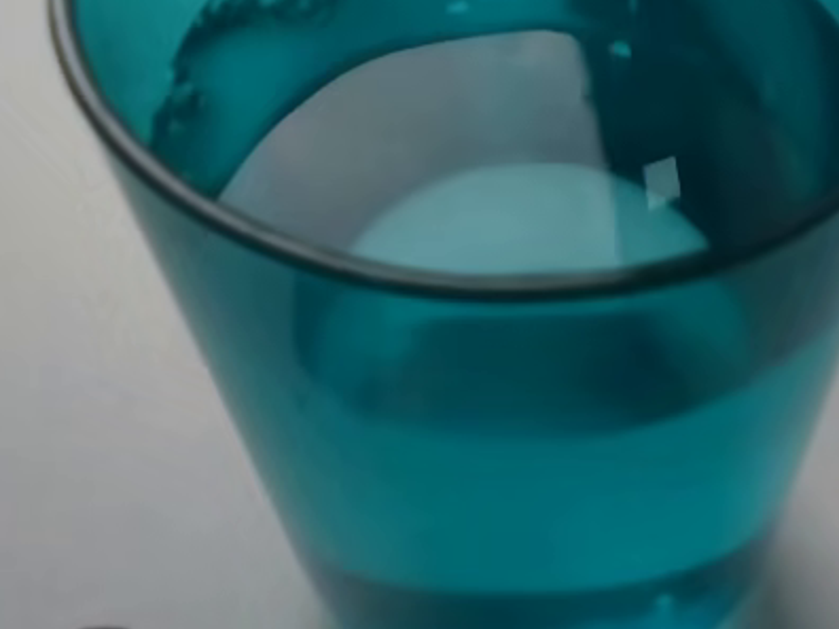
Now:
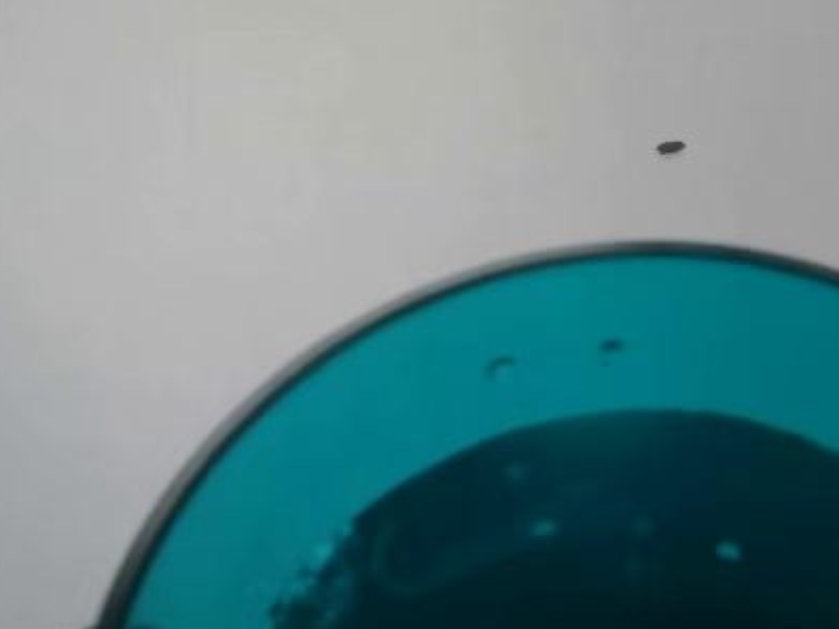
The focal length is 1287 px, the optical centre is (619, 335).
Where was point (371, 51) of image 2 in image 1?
out of view
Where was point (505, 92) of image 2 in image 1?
out of view
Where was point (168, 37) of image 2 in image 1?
out of view
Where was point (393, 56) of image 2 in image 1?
out of view
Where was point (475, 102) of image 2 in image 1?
out of view
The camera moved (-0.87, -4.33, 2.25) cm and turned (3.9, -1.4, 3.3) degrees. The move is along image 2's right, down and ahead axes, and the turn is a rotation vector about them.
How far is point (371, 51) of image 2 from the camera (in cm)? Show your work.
In image 1: out of view, so can't triangulate
Depth by eye ~ 26.4 cm
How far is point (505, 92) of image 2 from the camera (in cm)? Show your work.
In image 1: out of view, so can't triangulate
Depth by eye ~ 25.8 cm
